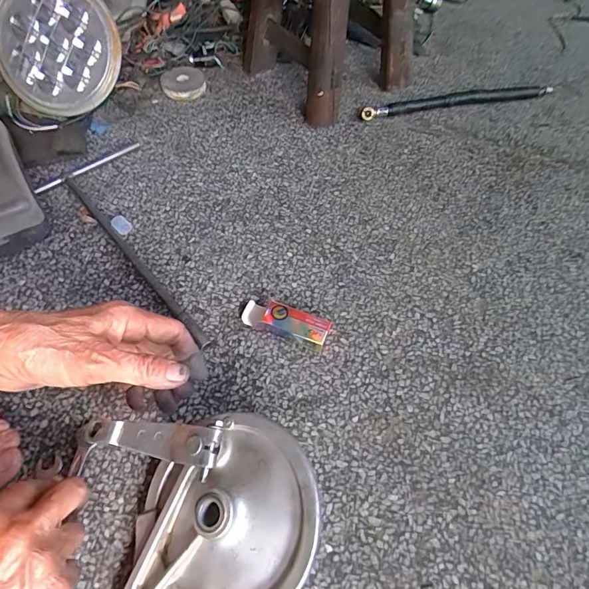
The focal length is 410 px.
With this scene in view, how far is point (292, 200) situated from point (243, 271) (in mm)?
121

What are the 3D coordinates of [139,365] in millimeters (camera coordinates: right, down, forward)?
(-101, 46, 265)

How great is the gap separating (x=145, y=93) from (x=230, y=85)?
4.92 inches

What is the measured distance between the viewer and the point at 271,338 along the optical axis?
0.40m

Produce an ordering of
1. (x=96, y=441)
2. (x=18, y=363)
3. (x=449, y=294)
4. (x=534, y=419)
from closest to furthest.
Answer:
1. (x=18, y=363)
2. (x=96, y=441)
3. (x=534, y=419)
4. (x=449, y=294)

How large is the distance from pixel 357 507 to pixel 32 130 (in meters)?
0.57

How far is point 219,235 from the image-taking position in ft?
1.52

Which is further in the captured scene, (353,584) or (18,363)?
(353,584)

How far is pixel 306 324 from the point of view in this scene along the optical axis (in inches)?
15.11

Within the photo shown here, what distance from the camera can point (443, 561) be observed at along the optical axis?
31.0 cm

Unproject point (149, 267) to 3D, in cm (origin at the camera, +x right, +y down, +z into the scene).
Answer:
(-15.5, -2.9, 43.5)

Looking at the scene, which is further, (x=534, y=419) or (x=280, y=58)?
(x=280, y=58)

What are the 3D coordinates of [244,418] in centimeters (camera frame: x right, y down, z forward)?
(-3.7, 9.3, 30.4)

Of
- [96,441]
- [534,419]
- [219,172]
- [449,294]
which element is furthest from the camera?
[219,172]

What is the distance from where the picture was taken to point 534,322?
1.417ft

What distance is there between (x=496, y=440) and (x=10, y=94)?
697mm

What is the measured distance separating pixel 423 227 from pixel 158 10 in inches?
21.26

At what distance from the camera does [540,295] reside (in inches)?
17.80

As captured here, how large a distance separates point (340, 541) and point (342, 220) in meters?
0.33

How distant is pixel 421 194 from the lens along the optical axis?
525 millimetres

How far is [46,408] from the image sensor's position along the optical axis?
354 mm

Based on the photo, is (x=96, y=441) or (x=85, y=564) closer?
(x=85, y=564)

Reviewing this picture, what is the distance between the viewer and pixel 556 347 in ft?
1.37
